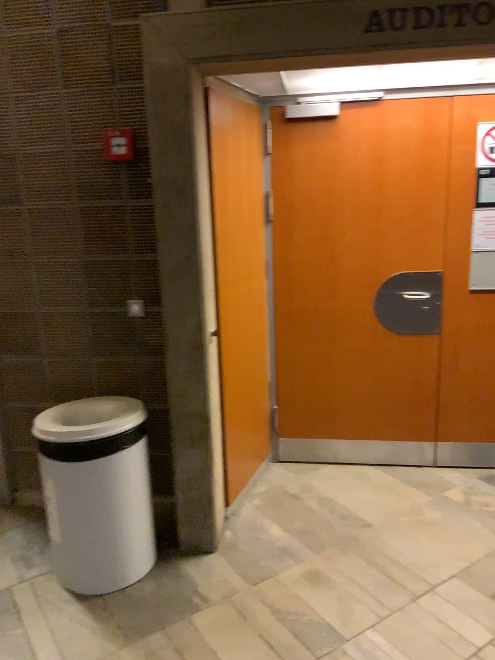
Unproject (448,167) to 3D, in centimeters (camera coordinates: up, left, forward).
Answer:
(81, -106, 288)

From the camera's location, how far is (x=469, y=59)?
2176mm

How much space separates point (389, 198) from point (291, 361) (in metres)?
1.06

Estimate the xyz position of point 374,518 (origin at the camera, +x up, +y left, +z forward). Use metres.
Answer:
(-0.98, -0.64, 2.76)

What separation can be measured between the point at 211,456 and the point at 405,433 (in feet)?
4.26

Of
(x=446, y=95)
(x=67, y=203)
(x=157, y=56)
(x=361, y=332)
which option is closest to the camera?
(x=157, y=56)

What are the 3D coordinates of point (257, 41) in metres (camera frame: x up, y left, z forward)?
(1.03, -0.04, 2.02)

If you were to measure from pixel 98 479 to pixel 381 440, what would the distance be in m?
1.78

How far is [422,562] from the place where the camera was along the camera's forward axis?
7.93 feet

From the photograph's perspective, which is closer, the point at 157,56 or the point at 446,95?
the point at 157,56

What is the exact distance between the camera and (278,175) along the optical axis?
9.83 feet

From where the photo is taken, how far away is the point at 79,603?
2.23m

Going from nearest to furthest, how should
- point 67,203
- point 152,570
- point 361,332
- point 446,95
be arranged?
point 152,570 → point 67,203 → point 446,95 → point 361,332

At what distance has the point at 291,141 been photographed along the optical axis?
117 inches

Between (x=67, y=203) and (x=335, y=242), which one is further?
(x=335, y=242)

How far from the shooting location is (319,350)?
3.20 metres

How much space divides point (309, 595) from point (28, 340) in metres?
1.79

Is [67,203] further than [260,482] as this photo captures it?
No

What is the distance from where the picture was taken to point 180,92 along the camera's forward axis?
6.92 ft

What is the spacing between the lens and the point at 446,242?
2973 mm

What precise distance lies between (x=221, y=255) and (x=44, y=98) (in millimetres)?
1076

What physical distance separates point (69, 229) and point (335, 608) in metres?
2.03

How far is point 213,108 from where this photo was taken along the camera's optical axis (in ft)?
8.12
